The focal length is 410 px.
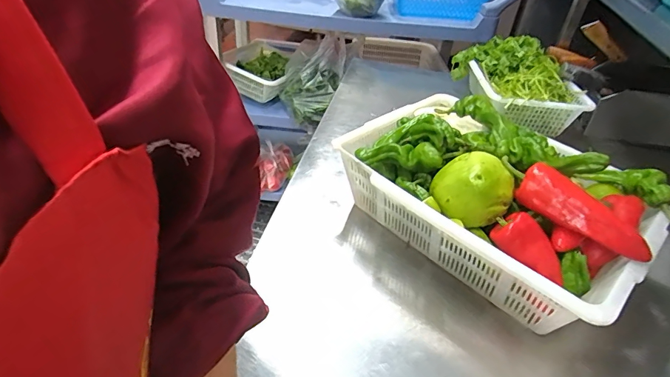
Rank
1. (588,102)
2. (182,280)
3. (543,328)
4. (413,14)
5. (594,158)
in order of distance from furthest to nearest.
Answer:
(413,14) > (588,102) > (594,158) > (543,328) > (182,280)

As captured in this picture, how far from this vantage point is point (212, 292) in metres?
0.31

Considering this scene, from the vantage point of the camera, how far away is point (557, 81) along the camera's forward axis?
0.92 meters

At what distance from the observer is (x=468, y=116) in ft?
2.13

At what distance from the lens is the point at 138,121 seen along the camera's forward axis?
0.17m

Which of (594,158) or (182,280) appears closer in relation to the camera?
(182,280)

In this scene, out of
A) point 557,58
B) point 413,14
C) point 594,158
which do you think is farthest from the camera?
point 413,14

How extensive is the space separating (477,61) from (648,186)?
533mm

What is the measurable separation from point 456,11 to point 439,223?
1.11 metres

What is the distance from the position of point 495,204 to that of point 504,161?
6.0cm

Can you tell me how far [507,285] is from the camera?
1.527ft

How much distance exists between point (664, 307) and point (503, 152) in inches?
12.15

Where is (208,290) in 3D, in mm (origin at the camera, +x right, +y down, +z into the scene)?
(-94, 76, 306)

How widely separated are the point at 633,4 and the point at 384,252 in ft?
2.32

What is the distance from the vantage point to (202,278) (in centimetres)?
30.2

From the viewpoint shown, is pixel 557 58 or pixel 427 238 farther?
pixel 557 58

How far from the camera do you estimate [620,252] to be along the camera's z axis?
1.458 ft

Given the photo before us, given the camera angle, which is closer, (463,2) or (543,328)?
(543,328)

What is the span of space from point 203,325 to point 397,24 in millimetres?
1168

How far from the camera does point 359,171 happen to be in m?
0.56

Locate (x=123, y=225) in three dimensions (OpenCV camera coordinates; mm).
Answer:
(-93, 16, 183)

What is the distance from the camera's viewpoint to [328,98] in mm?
1273

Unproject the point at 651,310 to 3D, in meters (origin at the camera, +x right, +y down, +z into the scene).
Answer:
(0.417, 0.161, 0.536)
